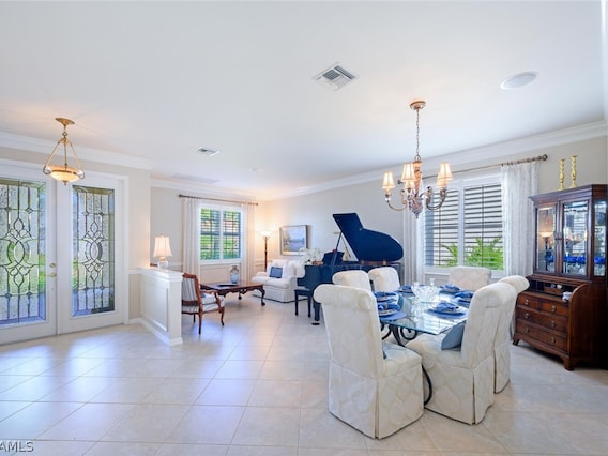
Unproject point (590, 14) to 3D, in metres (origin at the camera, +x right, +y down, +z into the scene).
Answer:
(1.78, -1.33, 1.86)

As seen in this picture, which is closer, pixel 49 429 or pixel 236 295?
pixel 49 429

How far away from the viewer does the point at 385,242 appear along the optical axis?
5.05 meters

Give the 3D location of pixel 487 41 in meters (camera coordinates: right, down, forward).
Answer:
(1.29, -1.32, 2.10)

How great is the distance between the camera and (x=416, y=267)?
17.1 feet

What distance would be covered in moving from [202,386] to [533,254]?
4.34 meters

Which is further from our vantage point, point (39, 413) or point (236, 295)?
point (236, 295)

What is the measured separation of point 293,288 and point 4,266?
4856mm

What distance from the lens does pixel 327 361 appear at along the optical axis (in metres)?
3.50

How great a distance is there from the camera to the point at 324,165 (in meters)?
5.51

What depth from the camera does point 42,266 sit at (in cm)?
425

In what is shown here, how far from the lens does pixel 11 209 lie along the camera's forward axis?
4.04 m

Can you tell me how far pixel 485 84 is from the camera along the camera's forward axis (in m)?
2.68

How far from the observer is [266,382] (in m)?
2.96

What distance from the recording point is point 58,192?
14.4ft

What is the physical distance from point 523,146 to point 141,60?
15.7 feet

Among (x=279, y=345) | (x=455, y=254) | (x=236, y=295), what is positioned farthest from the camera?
(x=236, y=295)

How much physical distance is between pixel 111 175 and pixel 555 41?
569cm

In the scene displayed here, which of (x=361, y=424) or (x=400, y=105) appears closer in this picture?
(x=361, y=424)

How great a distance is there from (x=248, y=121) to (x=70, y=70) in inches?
66.1

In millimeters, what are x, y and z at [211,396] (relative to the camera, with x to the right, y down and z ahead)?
(-855, 1553, 2698)

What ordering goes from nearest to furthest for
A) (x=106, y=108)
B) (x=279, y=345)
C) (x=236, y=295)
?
(x=106, y=108) < (x=279, y=345) < (x=236, y=295)

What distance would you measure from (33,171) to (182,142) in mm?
2173
